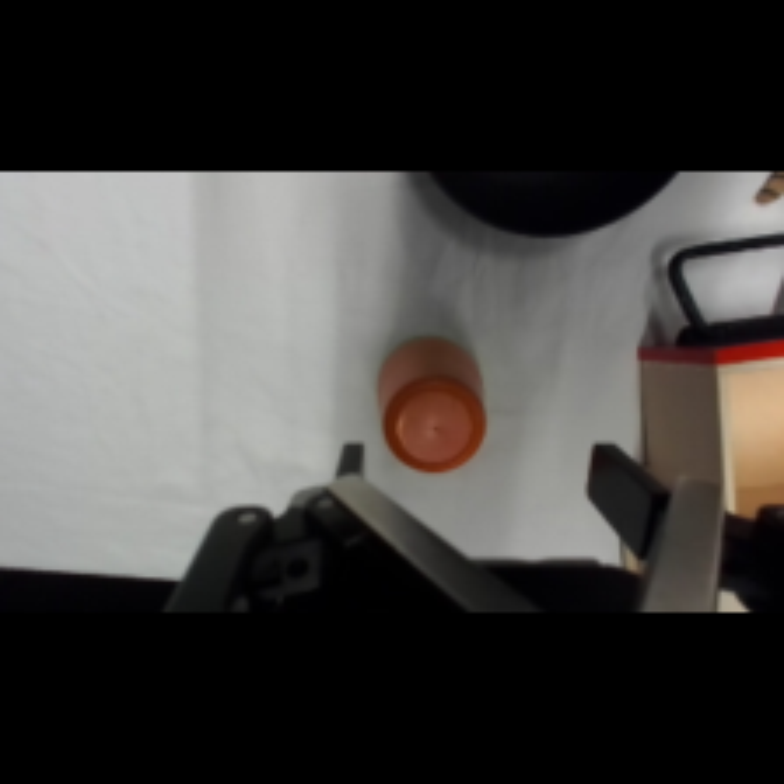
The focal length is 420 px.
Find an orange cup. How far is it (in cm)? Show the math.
Position in the image: (432, 390)
Edge pixels: (383, 406), (481, 406)
Size in the image = 481 - 383 = 98 px
True size ~ 5.9 cm
Distance = focal length * true size / size in the image = 420 * 5.9 / 98 = 25.3 cm
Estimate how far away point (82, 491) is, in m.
0.371
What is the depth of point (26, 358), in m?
0.343
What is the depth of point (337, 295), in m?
0.322
